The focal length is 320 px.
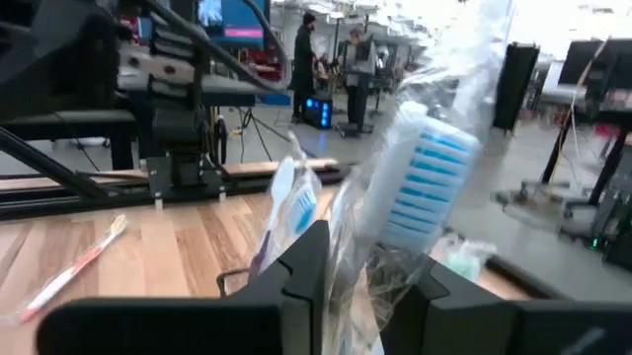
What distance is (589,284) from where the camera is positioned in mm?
2030

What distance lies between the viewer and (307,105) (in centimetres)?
522.7

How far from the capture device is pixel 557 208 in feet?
10.242

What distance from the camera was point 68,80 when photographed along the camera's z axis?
0.166 metres

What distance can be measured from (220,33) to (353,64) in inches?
165.85

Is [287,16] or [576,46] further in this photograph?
[287,16]

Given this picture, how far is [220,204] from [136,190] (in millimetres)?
140

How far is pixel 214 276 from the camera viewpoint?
395mm

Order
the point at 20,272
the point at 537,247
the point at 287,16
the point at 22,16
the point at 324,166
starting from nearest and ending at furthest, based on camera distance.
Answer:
1. the point at 22,16
2. the point at 20,272
3. the point at 324,166
4. the point at 537,247
5. the point at 287,16

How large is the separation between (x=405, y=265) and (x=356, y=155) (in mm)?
4112

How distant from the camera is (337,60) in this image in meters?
5.119

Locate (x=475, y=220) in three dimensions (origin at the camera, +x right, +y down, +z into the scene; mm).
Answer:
(1364, 361, 2723)

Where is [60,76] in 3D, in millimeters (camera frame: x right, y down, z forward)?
(-129, -52, 161)

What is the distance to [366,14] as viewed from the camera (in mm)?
5155

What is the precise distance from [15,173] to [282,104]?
5.360 meters

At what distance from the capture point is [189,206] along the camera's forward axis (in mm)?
551

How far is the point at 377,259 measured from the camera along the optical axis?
7.9cm

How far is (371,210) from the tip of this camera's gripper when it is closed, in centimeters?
3.5

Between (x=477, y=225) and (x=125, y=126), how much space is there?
103.46 inches

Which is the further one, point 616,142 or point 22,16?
point 616,142

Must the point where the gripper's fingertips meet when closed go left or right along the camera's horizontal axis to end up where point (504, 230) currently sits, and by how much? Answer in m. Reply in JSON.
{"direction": "right", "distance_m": 1.534}

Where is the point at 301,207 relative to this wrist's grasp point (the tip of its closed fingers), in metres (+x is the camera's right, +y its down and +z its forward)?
(-0.019, -0.001, 0.085)

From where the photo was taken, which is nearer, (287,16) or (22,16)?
(22,16)

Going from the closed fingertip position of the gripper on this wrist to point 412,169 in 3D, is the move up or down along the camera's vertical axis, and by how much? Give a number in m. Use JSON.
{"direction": "up", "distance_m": 0.021}

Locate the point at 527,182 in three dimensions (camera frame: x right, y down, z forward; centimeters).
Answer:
(230.0, 5.1, 344.7)

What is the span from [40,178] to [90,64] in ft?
1.740

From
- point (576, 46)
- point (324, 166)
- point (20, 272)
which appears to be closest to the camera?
point (20, 272)
